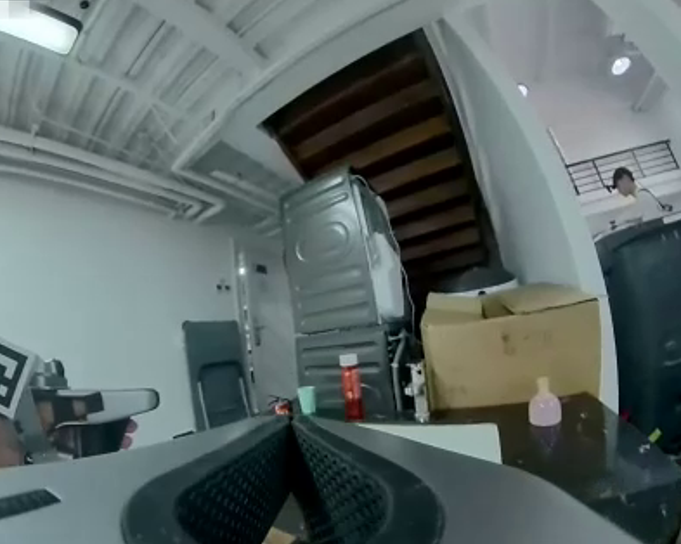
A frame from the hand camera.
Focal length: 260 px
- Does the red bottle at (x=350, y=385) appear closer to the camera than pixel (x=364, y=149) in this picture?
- yes
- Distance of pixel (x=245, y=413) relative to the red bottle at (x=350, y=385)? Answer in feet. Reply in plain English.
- The direct distance between the red bottle at (x=350, y=385) and pixel (x=245, y=413) works out to 6 feet.
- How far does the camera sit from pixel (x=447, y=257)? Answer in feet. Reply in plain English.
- Pixel (x=447, y=257) sits 9 feet from the camera.
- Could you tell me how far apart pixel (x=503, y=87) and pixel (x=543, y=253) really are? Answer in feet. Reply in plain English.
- The direct distance between pixel (x=503, y=87) and pixel (x=543, y=253) works out to 3 feet.
